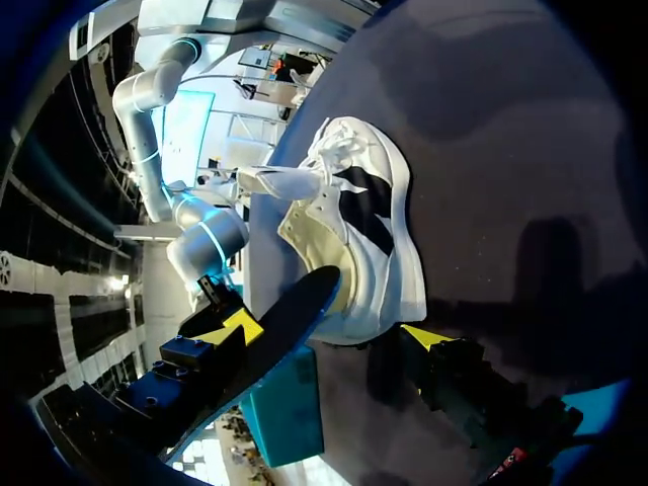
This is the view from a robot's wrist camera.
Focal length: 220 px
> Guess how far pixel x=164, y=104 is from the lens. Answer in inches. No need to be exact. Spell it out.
Thirteen inches
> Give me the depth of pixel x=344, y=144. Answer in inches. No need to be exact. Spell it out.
Eight inches
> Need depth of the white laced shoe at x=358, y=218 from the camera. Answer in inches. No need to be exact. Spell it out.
Seven inches
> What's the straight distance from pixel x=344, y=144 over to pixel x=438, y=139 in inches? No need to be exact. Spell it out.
Four inches
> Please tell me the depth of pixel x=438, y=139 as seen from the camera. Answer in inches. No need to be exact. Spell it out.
Seven inches
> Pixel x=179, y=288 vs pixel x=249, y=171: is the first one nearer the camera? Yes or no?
No
